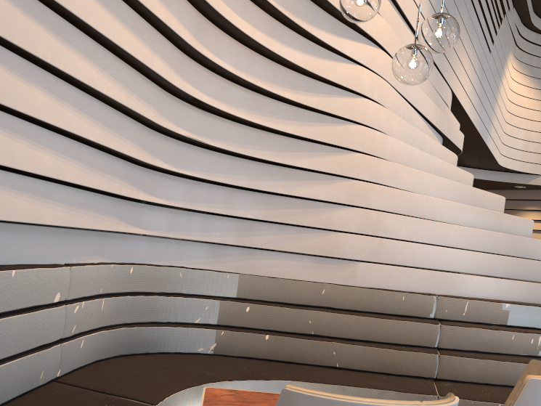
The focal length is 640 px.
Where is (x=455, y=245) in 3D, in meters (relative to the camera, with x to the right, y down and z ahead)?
(1.39, 0.32, 4.90)

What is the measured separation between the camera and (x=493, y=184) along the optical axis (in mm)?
12114

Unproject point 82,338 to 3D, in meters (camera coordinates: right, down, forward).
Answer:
(-0.94, 0.67, 3.10)

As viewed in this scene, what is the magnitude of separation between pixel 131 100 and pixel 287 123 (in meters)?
1.38

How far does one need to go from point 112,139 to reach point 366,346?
87.1 inches

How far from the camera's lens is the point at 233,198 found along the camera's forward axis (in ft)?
13.0

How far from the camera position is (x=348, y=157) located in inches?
169

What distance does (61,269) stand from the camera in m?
2.77

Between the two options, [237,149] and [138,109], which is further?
[237,149]

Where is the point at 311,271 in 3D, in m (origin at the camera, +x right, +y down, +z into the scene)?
(0.28, 0.46, 4.27)

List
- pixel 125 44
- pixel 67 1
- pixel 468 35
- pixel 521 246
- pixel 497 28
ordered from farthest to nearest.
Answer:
1. pixel 497 28
2. pixel 468 35
3. pixel 521 246
4. pixel 125 44
5. pixel 67 1

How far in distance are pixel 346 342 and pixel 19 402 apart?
89.0 inches

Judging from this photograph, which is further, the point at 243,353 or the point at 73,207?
the point at 243,353

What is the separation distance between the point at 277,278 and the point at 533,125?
868cm

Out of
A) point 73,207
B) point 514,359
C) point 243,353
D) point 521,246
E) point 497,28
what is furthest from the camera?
point 497,28

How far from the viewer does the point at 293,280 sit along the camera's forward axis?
4.23 metres

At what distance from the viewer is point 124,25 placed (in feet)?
8.27

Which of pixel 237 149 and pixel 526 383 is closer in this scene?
pixel 526 383

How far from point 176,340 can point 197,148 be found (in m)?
1.18

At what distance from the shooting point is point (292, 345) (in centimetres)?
404

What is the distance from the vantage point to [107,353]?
340 cm

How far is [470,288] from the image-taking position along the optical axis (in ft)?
15.7

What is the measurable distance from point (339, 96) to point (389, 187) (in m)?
0.85
